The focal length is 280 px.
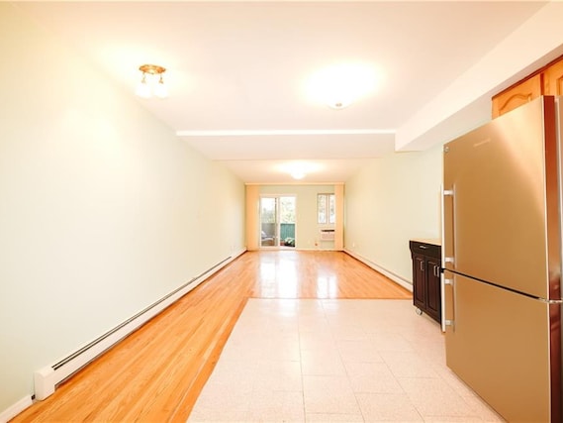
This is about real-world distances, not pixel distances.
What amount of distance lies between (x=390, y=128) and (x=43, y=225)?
364 cm

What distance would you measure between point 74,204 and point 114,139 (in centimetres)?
74

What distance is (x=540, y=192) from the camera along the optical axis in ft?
4.13

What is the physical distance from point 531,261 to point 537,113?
0.69 m

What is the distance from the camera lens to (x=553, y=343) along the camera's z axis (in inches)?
48.5

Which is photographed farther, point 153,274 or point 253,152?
point 253,152

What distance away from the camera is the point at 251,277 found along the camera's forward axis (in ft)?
17.2

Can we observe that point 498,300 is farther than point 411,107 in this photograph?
No

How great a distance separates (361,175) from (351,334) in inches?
208

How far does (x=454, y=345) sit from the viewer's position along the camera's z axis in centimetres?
192

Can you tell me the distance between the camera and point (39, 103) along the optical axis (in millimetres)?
1703

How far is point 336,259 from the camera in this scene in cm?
769

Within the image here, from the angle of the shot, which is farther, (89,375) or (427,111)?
(427,111)

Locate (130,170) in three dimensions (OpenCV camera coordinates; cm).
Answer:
(-145, -39, 268)

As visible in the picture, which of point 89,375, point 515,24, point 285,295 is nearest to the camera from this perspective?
point 515,24

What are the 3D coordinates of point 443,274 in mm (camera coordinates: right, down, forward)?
(1170, 456, 1991)

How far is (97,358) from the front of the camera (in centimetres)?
220

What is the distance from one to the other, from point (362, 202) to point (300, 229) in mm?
3085

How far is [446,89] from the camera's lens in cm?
250

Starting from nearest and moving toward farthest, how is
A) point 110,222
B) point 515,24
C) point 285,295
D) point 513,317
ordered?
point 513,317 → point 515,24 → point 110,222 → point 285,295

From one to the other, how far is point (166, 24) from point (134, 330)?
2621 mm

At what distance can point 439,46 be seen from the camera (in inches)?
73.9

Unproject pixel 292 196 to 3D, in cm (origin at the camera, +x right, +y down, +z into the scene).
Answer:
(39, -53, 986)
